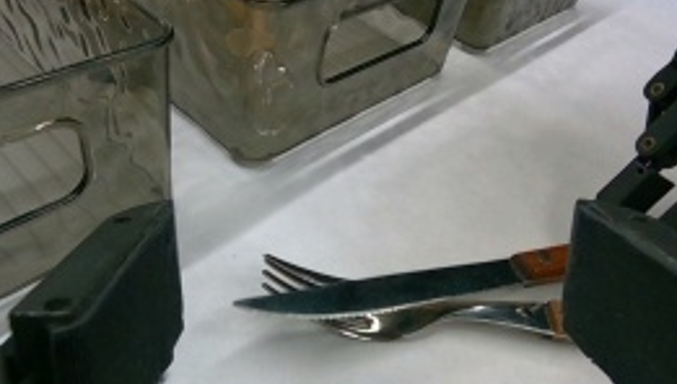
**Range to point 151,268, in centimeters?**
around 8.5 centimeters

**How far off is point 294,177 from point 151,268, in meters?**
around 0.161 meters

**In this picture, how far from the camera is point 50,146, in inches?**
around 8.9 inches

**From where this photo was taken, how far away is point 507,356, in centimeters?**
around 19.7 centimeters

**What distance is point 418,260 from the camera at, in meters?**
around 0.222 meters

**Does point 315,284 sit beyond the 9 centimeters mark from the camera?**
yep

